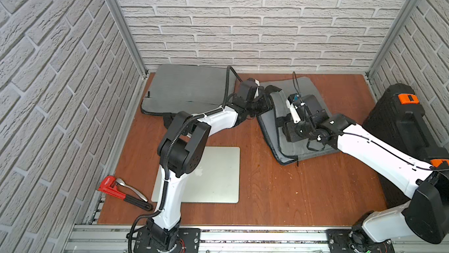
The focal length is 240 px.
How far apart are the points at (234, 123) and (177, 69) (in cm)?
60.3
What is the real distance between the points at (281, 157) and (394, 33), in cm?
74.0
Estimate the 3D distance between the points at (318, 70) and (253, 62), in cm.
35.0
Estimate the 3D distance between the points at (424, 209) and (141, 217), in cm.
69.1
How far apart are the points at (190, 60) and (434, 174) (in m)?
1.051
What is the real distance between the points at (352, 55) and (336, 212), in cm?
74.7
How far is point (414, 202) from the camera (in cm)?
43.7
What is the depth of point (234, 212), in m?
0.813
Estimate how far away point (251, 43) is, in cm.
114.4
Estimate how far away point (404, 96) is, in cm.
78.0
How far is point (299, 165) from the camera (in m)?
0.923
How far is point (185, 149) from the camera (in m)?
0.551
